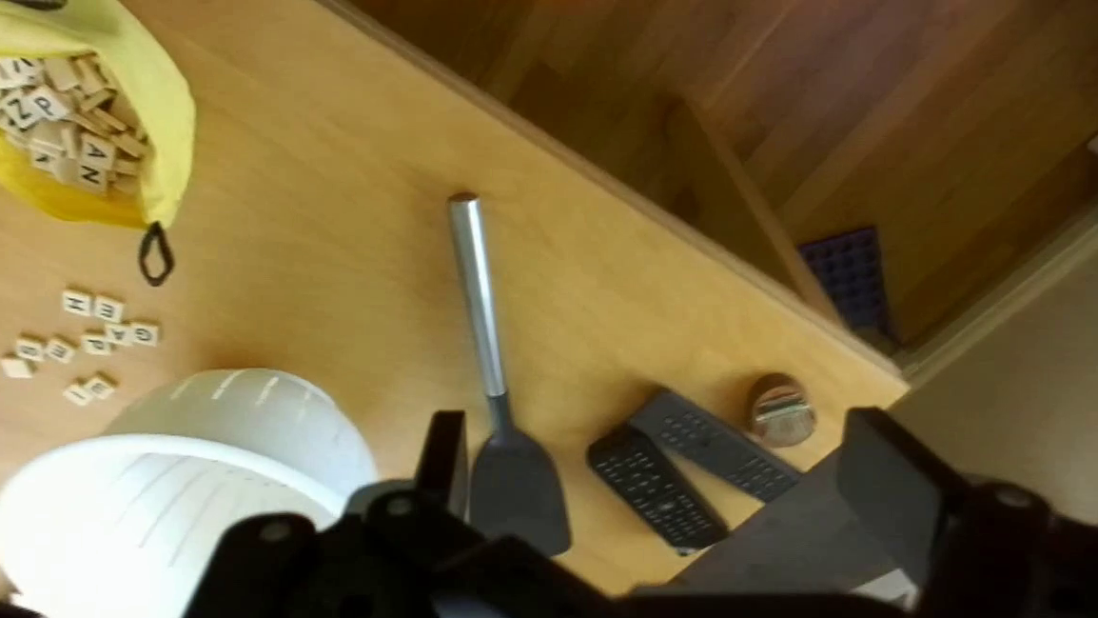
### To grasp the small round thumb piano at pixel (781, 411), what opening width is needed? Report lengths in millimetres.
Just about 53 millimetres.

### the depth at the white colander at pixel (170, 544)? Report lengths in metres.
Depth: 0.578 metres.

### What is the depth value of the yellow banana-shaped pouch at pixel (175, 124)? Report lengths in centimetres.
41.9 centimetres from the camera.

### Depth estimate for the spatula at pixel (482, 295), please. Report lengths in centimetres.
The depth is 50.6 centimetres.

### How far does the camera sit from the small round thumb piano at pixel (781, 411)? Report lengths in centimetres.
Maybe 57.4 centimetres.

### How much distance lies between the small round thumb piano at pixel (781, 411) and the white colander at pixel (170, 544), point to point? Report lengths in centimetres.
It's about 51.6 centimetres.

